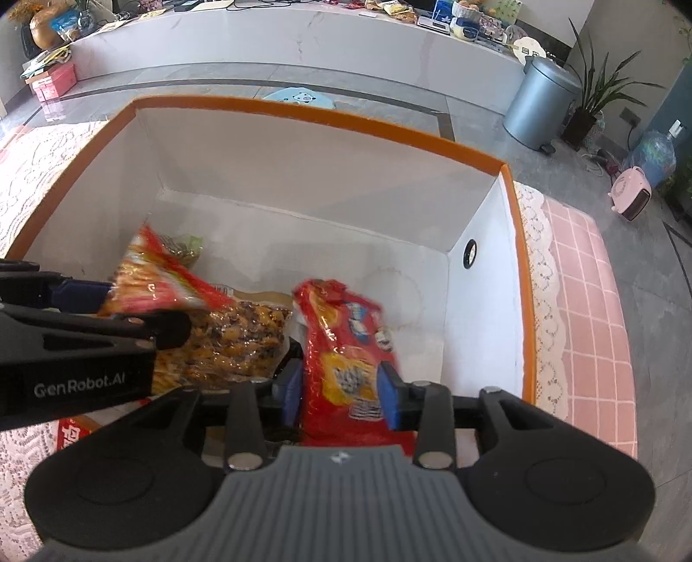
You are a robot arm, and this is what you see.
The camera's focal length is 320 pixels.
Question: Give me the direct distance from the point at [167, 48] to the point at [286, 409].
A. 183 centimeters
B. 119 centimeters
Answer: A

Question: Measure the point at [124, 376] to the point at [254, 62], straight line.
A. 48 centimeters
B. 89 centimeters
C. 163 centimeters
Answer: C

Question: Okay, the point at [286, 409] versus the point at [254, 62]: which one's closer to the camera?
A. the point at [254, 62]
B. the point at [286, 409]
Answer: B

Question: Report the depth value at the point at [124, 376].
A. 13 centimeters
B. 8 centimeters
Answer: B

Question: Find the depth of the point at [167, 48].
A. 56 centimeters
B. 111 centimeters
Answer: B

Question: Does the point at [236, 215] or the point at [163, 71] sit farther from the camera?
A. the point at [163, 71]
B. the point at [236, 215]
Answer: A

